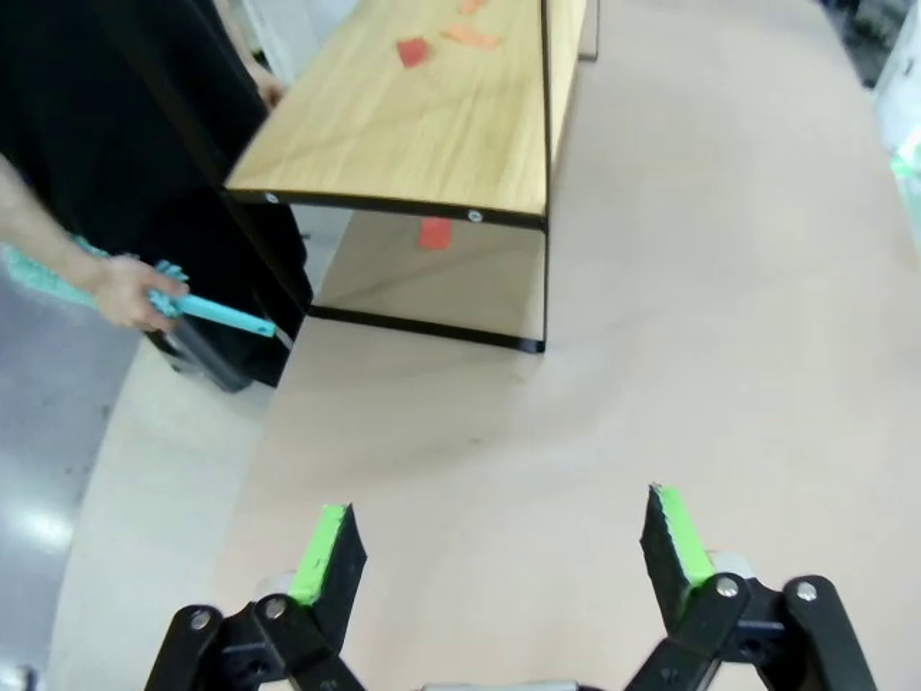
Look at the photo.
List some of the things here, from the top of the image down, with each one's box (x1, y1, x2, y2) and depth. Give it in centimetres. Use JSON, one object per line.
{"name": "wooden shelf", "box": [227, 0, 586, 216], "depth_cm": 31.1}
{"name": "orange paper piece", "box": [442, 23, 501, 49], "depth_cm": 34.5}
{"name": "red paper piece", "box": [397, 37, 429, 69], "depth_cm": 33.8}
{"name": "red paper piece", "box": [417, 217, 452, 250], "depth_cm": 46.5}

